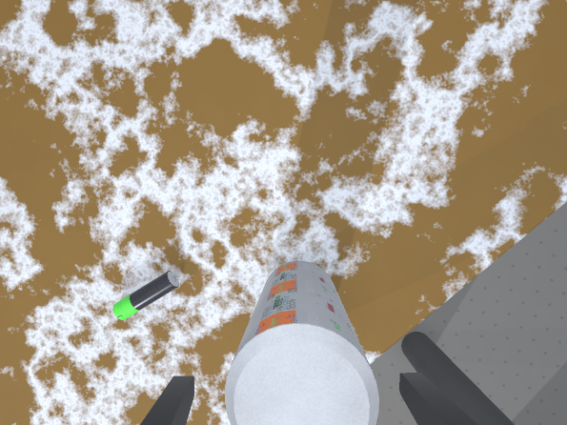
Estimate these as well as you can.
Prompt: Report the can's offset above or below the gripper's aim line in the tool frame. Answer in centimeters. Return JSON. Use signs: + is up.
Response: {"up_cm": 0.7}

Prompt: Left/right offset of the can with respect to the end effector, in centimeters? Return JSON. Use signs: + is right.
Response: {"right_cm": 0.1}

Prompt: from the fingertips, is the battery under 7 centimetres away
Return JSON.
Response: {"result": false}

Prompt: In this image, is the spot at pixel (534,0) less than 50 centimetres from the tips of the fingers? Return JSON.
Response: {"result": true}

